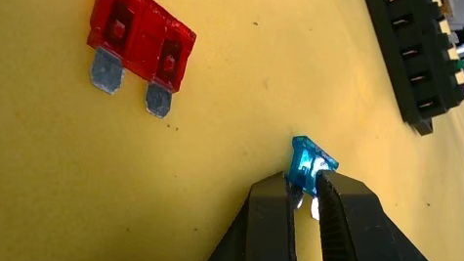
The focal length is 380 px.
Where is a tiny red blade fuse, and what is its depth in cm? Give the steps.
Position in the image: (136, 36)
Opposite edges: (90, 21), (185, 65)
Apparent size = √((185 − 90)² + (65 − 21)²) = 105 px
True size ≈ 2.0 cm
Depth = focal length × true size ÷ apparent size = 380 × 2.0 ÷ 105 = 7.2 cm
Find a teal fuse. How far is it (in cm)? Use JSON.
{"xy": [310, 159], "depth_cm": 11.1}
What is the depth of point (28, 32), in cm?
6.2
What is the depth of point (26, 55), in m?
0.061
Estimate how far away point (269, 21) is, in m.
0.119
